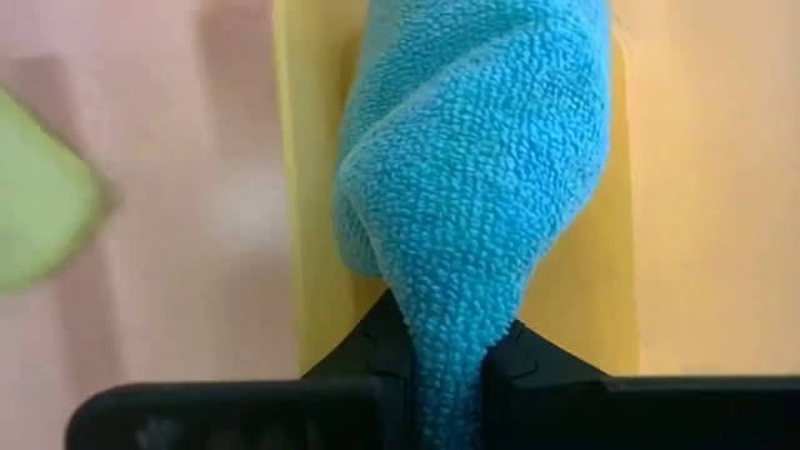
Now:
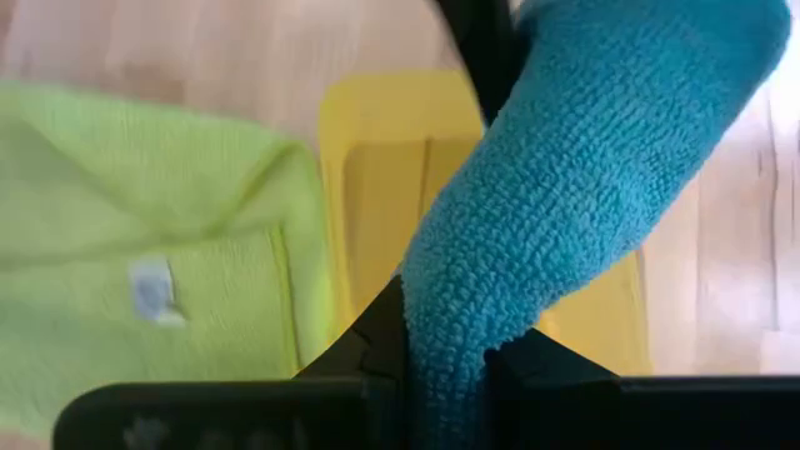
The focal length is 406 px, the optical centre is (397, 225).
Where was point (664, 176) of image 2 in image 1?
moved
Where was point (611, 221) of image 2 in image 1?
moved
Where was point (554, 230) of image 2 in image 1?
moved
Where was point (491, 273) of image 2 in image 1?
moved
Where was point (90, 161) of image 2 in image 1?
out of view
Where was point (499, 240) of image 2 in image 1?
moved
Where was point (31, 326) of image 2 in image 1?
out of view
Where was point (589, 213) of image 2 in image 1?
moved
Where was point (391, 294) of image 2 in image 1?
on the gripper
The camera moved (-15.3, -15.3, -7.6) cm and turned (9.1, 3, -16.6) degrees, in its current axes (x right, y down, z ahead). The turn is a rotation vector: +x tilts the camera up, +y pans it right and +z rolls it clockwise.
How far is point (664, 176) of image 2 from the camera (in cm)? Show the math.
In image 1: it moved, so can't triangulate
Depth: about 7.7 cm
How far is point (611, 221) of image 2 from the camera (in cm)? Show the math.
In image 1: it moved, so can't triangulate
Depth: about 7.3 cm
